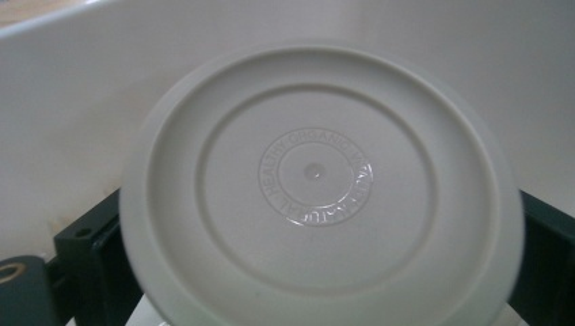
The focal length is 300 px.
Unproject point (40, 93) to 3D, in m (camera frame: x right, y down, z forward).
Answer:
(-0.081, -0.023, 0.095)

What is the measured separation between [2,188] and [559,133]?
256 millimetres

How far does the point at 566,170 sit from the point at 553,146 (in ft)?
0.045

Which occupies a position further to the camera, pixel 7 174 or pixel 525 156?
pixel 525 156

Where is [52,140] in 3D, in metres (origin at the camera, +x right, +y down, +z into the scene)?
(-0.085, -0.008, 0.106)

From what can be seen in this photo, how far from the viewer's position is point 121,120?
0.387 feet

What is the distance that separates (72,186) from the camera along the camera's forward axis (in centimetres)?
12.2

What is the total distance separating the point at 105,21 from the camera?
94 mm

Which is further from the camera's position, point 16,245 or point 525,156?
point 525,156

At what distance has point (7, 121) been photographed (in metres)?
0.094

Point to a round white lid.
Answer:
[319, 184]

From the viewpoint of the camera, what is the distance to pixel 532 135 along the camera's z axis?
15.8 centimetres

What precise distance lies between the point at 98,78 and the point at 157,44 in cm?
2.4

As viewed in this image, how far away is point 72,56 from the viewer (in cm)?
9.4

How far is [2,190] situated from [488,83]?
0.769 feet

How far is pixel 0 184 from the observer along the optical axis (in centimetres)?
10.4

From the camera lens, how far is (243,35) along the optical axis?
12.9 cm

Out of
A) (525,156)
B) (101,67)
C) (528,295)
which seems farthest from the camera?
(525,156)
